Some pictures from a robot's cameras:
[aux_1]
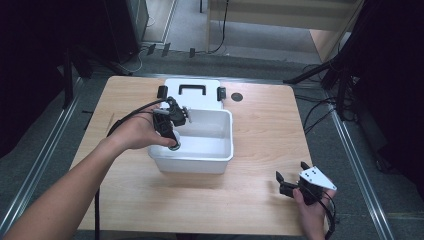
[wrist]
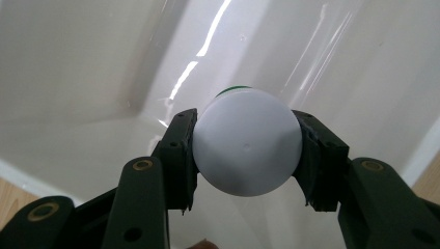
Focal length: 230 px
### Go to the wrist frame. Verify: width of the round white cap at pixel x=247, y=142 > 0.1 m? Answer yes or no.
no

